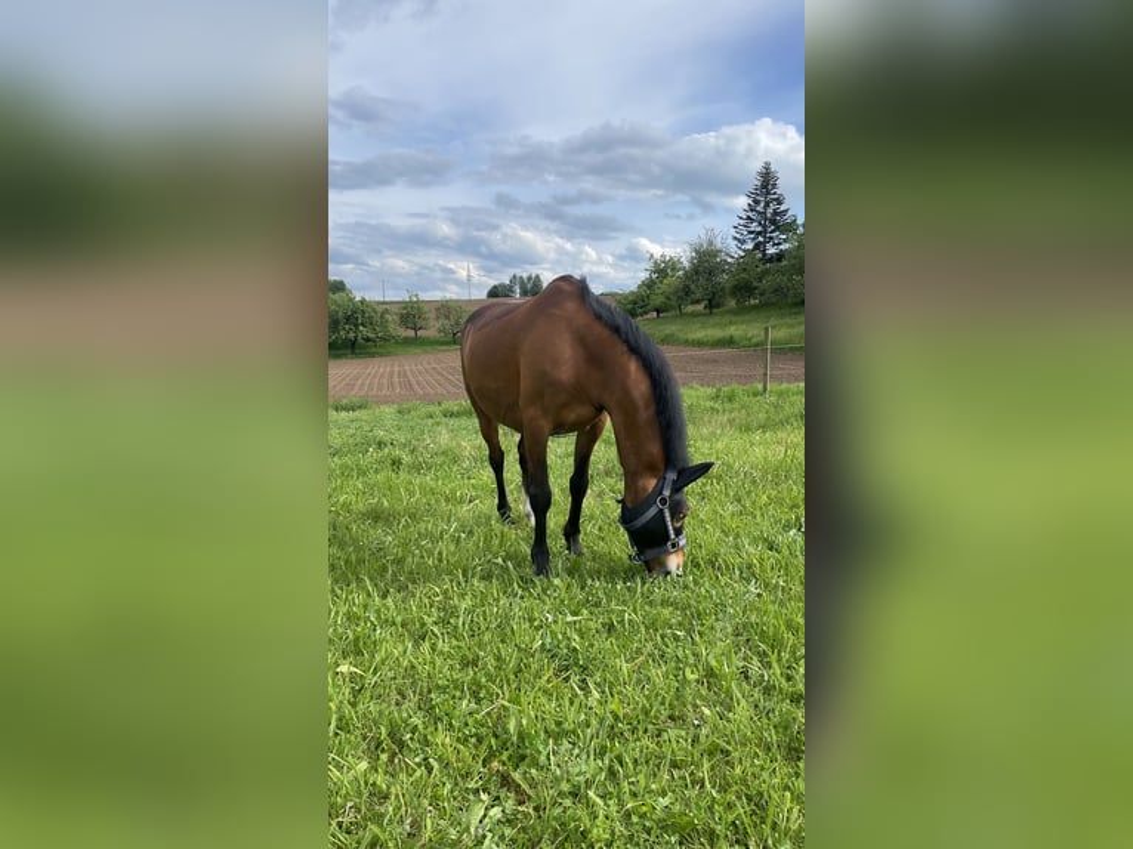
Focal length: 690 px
The brown horse is at a depth of 3.61 m.
